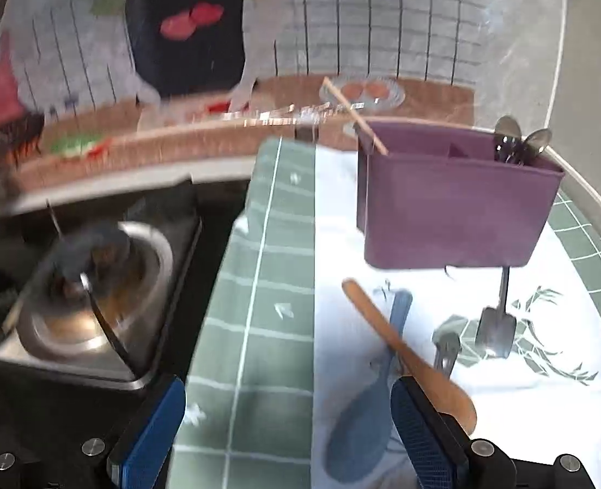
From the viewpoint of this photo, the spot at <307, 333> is 24 centimeters away.
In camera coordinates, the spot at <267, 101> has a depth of 44 centimeters.
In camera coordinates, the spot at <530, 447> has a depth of 16 centimeters.
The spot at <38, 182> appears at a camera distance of 48 centimeters.
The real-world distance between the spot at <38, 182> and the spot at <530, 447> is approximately 77 centimeters.
